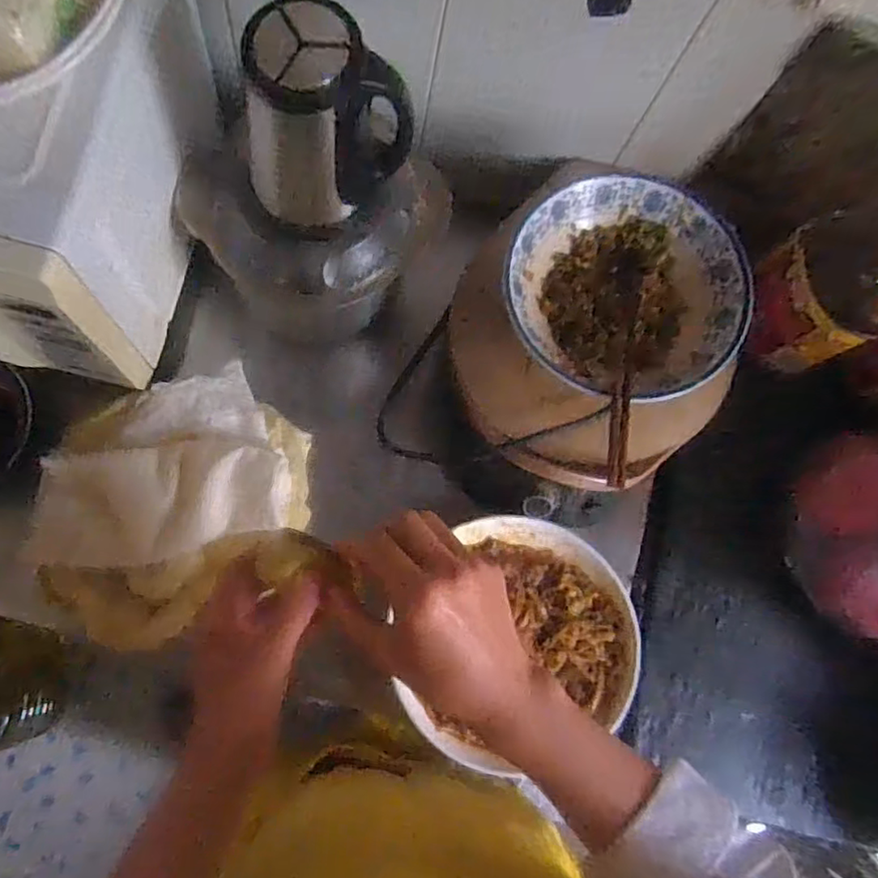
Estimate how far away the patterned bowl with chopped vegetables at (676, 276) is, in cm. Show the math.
Opposite edges: (502, 282), (751, 282)
True span ~ 22.5 cm
Apparent span = 751 - 502 = 249 px
Focal length ~ 630 px
Distance from the camera = focal length * true span / apparent span = 630 * 22.5 / 249 = 56.9 cm
